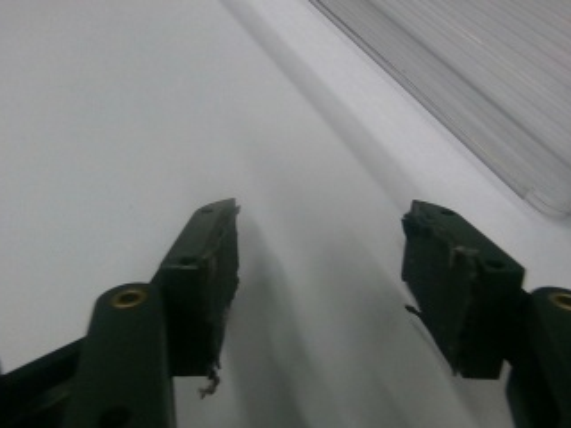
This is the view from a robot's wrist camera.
Operator: Depth reading at the point at (x=231, y=189)?
(A) 0.135 m
(B) 0.260 m
Robot: A
Operator: Is the point at (x=75, y=305) nearer to the point the photo was taken from than the point at (x=91, y=139)?
(A) No
(B) Yes
Robot: B
Operator: distance from the point at (x=329, y=222) to the point at (x=231, y=189)?
(A) 0.025 m
(B) 0.036 m
(C) 0.017 m
Robot: B
